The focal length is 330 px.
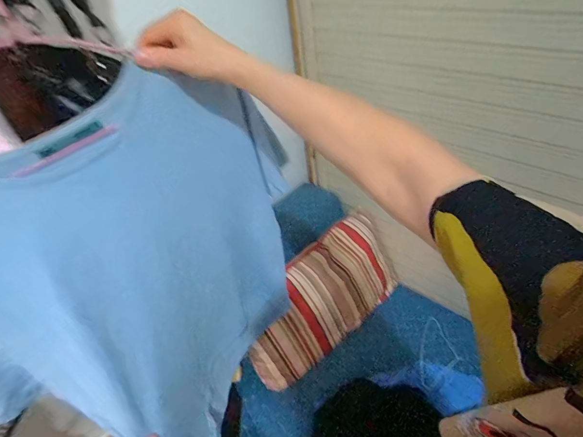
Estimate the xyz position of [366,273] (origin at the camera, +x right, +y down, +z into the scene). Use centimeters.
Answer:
(28.1, 20.6, 119.3)

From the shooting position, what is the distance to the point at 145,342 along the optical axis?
0.479m

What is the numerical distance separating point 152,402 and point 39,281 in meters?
0.220

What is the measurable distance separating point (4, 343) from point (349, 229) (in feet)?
3.117

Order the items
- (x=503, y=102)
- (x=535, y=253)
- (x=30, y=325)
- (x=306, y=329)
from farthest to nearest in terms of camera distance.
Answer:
(x=306, y=329) > (x=503, y=102) > (x=30, y=325) > (x=535, y=253)

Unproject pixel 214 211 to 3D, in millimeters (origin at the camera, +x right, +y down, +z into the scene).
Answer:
(-126, -12, 565)

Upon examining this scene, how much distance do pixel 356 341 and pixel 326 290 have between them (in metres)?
0.240

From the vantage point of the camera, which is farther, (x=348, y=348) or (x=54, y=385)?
(x=348, y=348)

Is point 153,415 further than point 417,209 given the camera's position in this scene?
Yes

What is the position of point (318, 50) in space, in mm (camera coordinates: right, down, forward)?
(92, -542, 1053)

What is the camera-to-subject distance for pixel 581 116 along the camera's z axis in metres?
0.222

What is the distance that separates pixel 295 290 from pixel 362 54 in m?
0.746

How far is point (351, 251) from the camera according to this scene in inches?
46.08

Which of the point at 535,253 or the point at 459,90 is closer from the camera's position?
the point at 535,253

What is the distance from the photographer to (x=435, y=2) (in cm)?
66.3

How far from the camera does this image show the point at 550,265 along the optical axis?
0.197 meters

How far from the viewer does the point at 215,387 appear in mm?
677

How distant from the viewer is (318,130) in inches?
13.90

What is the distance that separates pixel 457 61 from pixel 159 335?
84.6 cm

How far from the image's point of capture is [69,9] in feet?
1.435

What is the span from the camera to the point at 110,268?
0.449 m

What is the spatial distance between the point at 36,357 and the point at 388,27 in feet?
3.085

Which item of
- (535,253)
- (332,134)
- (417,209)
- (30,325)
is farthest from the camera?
(30,325)
